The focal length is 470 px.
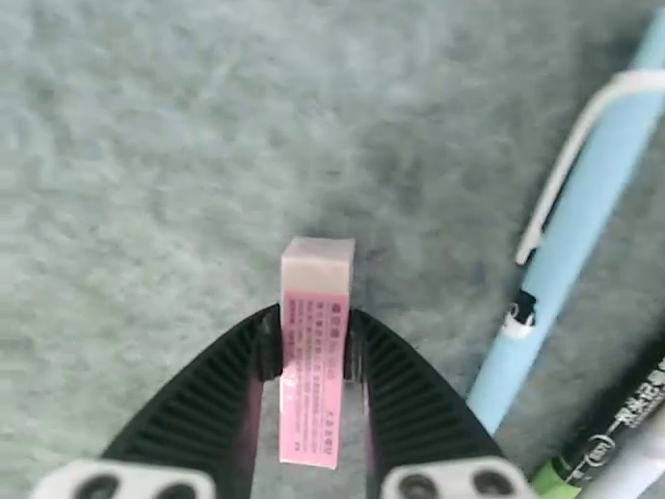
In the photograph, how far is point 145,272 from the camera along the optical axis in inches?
5.16

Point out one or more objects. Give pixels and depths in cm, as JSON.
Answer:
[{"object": "pink eraser", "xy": [315, 277], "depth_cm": 10.8}, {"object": "dark pen", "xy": [613, 426], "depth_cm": 13.6}, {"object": "light blue pen", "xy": [582, 238], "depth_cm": 11.2}]

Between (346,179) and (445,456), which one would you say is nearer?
(445,456)

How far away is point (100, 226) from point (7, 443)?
0.319ft

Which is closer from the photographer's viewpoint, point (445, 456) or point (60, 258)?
point (445, 456)

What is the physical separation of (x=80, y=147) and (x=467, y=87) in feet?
0.310

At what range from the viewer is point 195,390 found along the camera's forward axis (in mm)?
95

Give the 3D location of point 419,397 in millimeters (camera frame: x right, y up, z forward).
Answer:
(16, -30, 96)

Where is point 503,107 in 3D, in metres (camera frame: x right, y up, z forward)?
(0.037, 0.033, 0.108)

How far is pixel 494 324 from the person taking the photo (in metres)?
0.133

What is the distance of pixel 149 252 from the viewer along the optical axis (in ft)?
0.421

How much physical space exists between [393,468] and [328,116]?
7.6 centimetres

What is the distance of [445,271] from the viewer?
127 mm

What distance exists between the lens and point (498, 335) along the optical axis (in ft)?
0.432

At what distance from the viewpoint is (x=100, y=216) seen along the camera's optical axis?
12.4 cm

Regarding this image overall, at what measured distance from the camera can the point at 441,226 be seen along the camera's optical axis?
0.398ft

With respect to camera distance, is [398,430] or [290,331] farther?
[290,331]

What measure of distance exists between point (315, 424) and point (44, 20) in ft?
0.383
